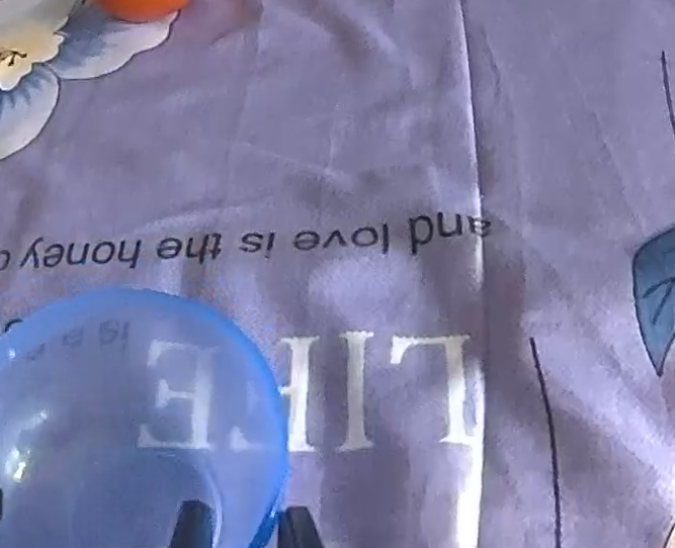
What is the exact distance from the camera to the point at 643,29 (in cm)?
30.5

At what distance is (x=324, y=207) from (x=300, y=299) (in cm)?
4.0

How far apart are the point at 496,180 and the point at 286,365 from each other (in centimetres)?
10.1

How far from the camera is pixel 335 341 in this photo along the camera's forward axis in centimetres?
23.7

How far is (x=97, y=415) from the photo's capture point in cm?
17.8

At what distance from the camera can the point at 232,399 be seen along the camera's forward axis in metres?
0.169

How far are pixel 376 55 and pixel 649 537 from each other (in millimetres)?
221

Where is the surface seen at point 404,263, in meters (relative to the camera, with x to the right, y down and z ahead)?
(0.022, -0.004, 0.250)

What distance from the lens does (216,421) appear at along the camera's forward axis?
0.169 m

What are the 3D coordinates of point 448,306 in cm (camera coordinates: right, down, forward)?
(3.5, 1.0, 23.8)

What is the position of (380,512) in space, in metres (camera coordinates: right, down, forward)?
(0.013, 0.066, 0.203)

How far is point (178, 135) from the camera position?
30.5 centimetres

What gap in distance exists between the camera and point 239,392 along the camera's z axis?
0.168 m

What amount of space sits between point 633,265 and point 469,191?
64 mm

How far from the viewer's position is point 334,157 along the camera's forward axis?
285mm

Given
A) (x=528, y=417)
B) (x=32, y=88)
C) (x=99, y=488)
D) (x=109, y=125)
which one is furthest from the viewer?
(x=32, y=88)

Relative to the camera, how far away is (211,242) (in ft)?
0.881

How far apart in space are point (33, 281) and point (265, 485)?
159 mm

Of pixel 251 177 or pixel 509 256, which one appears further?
pixel 251 177

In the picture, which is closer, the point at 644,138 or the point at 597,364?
the point at 597,364

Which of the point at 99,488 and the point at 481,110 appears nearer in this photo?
the point at 99,488

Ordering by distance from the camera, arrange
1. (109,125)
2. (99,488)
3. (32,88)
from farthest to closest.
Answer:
(32,88), (109,125), (99,488)

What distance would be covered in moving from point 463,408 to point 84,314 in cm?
11.1
